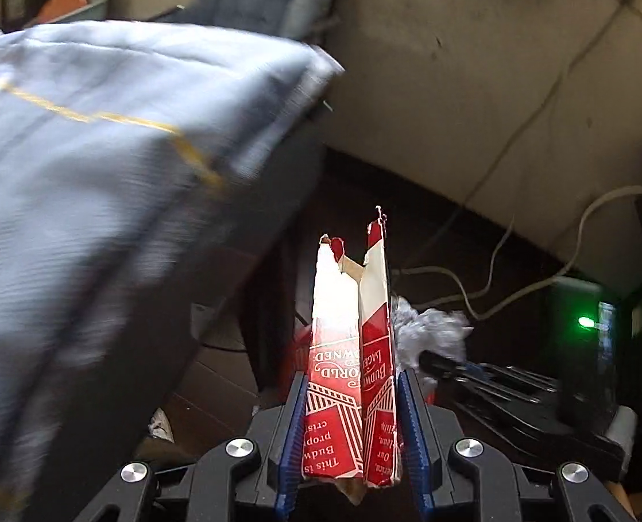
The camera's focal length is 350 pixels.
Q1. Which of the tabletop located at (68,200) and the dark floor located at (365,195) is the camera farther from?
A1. the dark floor

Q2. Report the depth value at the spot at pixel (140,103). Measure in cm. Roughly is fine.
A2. 16 cm

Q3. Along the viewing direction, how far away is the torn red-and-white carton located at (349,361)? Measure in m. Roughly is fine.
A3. 0.11 m

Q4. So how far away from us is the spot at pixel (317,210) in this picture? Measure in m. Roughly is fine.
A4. 1.16 m

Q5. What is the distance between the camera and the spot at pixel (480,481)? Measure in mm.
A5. 57 mm

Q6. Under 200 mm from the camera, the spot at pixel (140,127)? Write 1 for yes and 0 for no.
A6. 1

